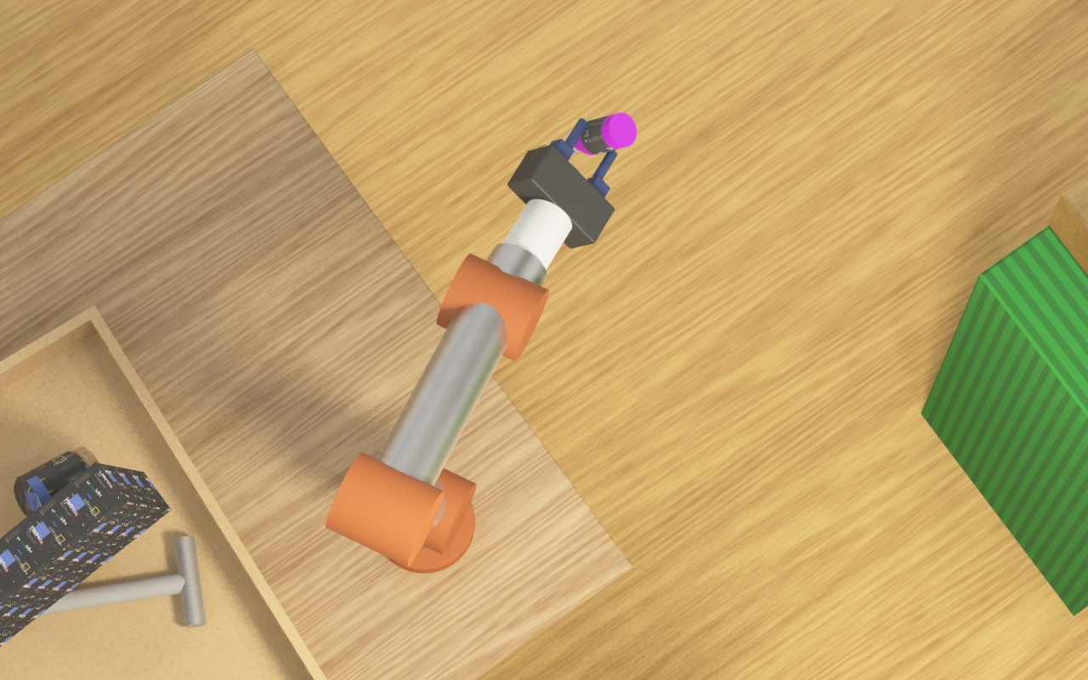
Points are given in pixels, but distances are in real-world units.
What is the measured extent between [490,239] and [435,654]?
0.920 m

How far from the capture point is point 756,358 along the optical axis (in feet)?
18.908

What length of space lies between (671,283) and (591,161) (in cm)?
21.0

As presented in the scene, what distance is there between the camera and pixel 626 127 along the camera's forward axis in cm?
497.3

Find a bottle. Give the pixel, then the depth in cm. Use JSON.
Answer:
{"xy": [606, 134], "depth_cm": 496.2}

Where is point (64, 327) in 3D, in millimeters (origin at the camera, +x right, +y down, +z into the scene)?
(-593, -15, 5072)

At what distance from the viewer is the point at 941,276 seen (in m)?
5.789

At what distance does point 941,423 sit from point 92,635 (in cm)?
128.4

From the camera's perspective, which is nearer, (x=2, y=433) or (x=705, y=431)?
(x=2, y=433)

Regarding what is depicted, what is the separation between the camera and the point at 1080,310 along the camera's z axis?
4945 mm

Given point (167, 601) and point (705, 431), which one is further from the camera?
point (705, 431)

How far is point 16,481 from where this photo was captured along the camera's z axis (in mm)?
5001

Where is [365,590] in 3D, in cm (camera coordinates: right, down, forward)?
(-22.0, 30.9, 507.2)

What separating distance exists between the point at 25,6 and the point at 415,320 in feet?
3.412

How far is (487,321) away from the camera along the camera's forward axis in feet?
15.790

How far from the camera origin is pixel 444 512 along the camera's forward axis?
4.890 meters

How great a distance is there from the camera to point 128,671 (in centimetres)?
504.7
